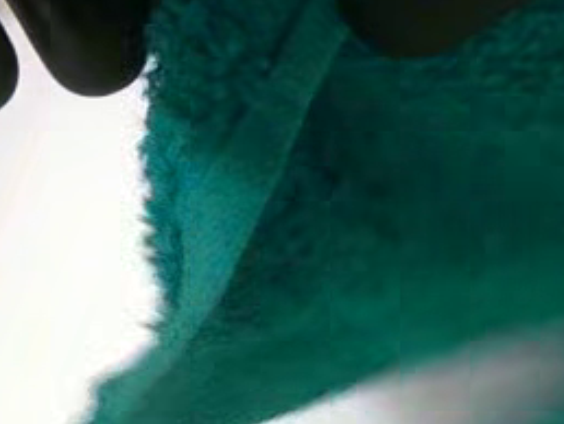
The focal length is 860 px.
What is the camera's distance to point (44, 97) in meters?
0.478

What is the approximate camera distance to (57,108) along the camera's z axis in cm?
46.2

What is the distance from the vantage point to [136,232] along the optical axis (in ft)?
1.214

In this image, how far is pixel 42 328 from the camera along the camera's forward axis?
0.404m

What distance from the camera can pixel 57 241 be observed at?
0.418 metres

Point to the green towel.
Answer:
(541, 230)

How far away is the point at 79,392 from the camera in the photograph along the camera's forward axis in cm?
36.6
